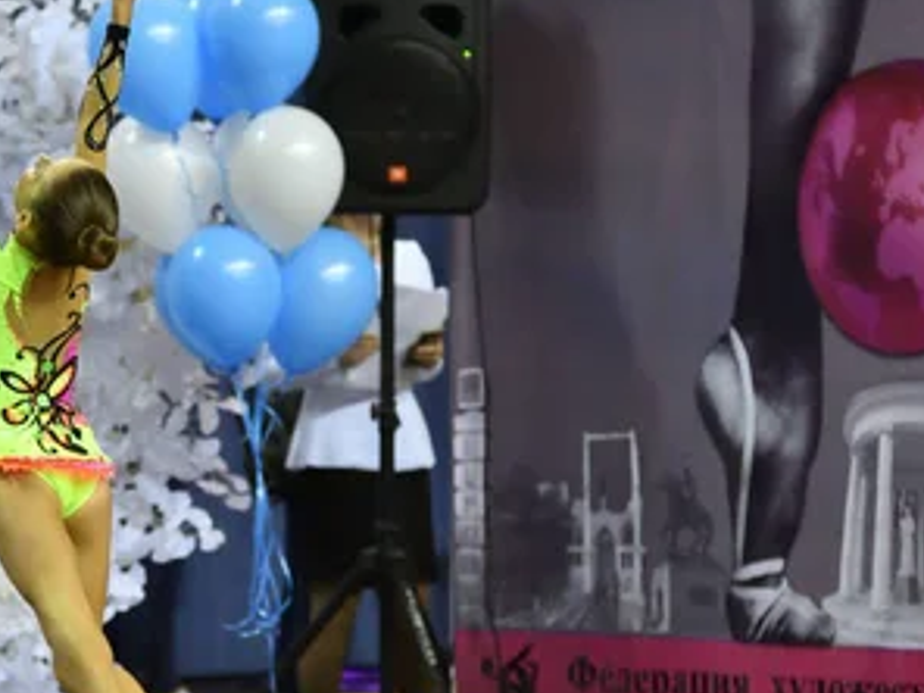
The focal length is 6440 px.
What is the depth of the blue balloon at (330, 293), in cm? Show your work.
Edges: (323, 228), (323, 369)
Actual span ≈ 35.6 cm
Apparent span = 369 − 228 = 141 px
Depth = focal length × actual span ÷ apparent span = 6440 × 35.6 ÷ 141 = 1626.0 cm
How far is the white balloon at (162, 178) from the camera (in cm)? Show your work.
Edges: (161, 132), (161, 255)
Actual span ≈ 31.0 cm
Apparent span = 255 − 132 = 123 px
Depth = focal length × actual span ÷ apparent span = 6440 × 31.0 ÷ 123 = 1623.1 cm
